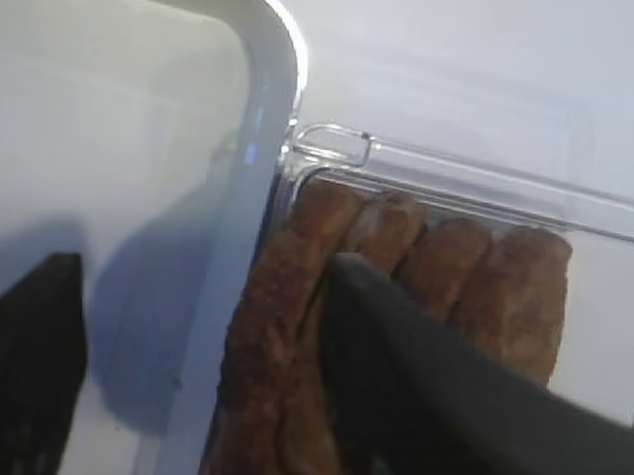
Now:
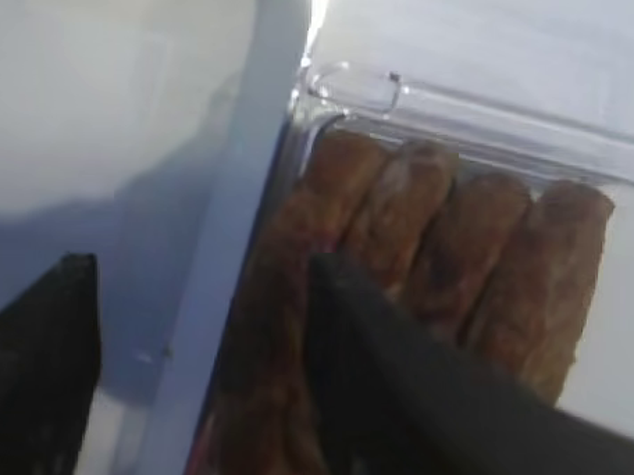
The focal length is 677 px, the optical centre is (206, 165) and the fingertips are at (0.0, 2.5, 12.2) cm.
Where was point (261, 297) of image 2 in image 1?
[253, 323]
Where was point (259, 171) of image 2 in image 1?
[256, 218]
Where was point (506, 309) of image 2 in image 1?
[467, 337]
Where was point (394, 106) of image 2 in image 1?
[366, 161]
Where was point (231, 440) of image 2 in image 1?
[231, 451]
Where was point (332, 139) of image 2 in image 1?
[314, 188]
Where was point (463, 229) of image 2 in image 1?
[428, 267]
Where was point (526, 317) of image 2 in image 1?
[483, 345]
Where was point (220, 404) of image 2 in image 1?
[222, 426]
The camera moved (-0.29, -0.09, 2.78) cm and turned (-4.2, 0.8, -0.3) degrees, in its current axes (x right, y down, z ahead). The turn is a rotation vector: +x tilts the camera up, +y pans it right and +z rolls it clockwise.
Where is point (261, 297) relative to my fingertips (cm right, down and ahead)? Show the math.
Same point in image 1: (253, 323)
Lens distortion: small
With the camera's turn undone = (253, 323) rotated by (4.2, -0.8, 0.3) degrees = (242, 272)
Disparity in y = 272 − 297 = -25 px
Pixels from centre = 272 − 165 = 107 px
Depth = (focal length × move down − pixels from centre × move ahead) / disparity = (677 × (-0.09) − 107 × 2.78) / (-25) = (-60.93 − 297.46) / (-25) = -358.39 / (-25) = 14.3 cm
Right of the camera = (x − centre x) × depth / focal length = (261 − 206) × 14.3 / 677 = 1.2 cm
Down from the camera = (y − centre y) × depth / focal length = (297 − 165) × 14.3 / 677 = 2.8 cm
From the fingertips = (right, down, depth) − fingertips = (1.2, 2.8, 14.3) − (0.0, 2.5, 12.2) = (1.2, 0.3, 2.1) cm
Would closing now pinch that exact spot? no
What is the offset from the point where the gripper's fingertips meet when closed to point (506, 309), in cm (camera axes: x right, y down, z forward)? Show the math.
Same point in image 1: (467, 337)
Lens distortion: small
With the camera's turn undone = (467, 337) rotated by (4.2, -0.8, 0.3) degrees = (451, 286)
Disparity in x = 451 − 506 = -55 px
Pixels from centre = 451 − 206 = 245 px
Depth = (focal length × move right − pixels from centre × move ahead) / disparity = (677 × (-0.29) − 245 × 2.78) / (-55) = (-196.33 − 681.1) / (-55) = -877.43 / (-55) = 16.0 cm
Right of the camera = (x − centre x) × depth / focal length = (506 − 206) × 16.0 / 677 = 7.1 cm
Down from the camera = (y − centre y) × depth / focal length = (309 − 165) × 16.0 / 677 = 3.4 cm
From the fingertips = (right, down, depth) − fingertips = (7.1, 3.4, 16.0) − (0.0, 2.5, 12.2) = (7.1, 0.9, 3.8) cm
Would closing now pinch that exact spot? no
